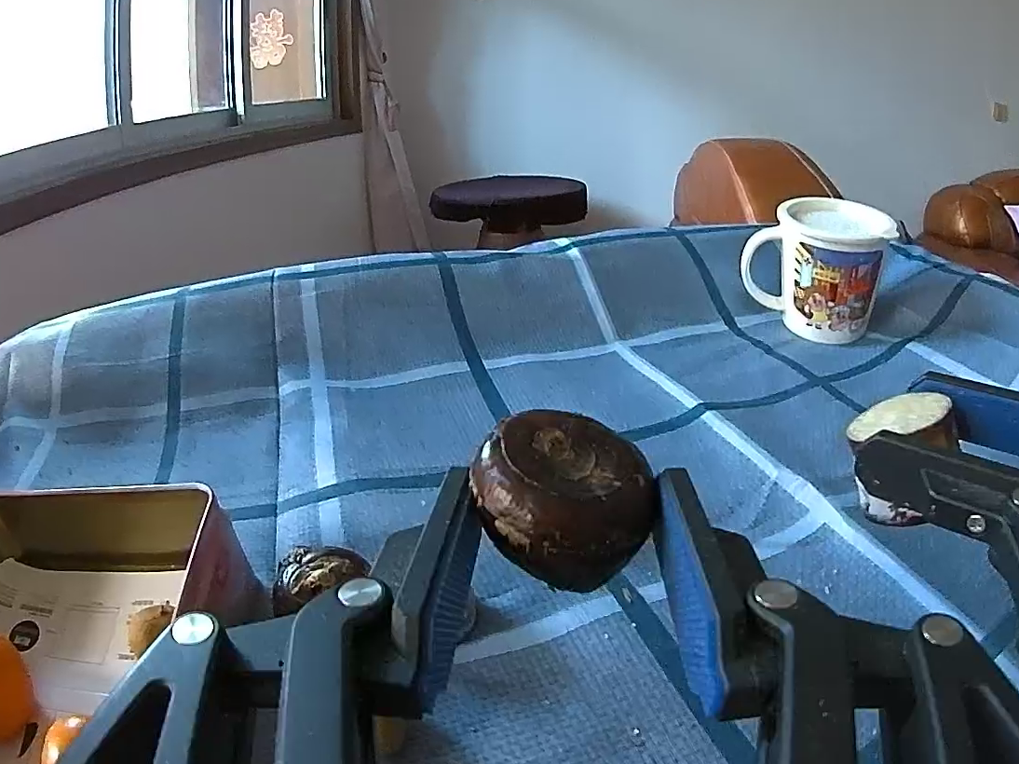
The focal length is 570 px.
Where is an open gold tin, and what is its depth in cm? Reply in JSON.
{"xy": [89, 502], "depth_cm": 17.5}
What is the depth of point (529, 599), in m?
0.203
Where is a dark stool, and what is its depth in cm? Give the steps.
Position in the image: (510, 201)
Endpoints: (430, 211), (586, 211)
Size in the image = 586 - 430 = 156 px
Physical size ≈ 59.1 cm
Distance = focal length × physical size / size in the image = 570 × 59.1 / 156 = 215.9 cm
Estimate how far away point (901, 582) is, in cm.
18.8
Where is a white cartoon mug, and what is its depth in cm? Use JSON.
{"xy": [825, 272], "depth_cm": 39.0}
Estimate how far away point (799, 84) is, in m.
2.185
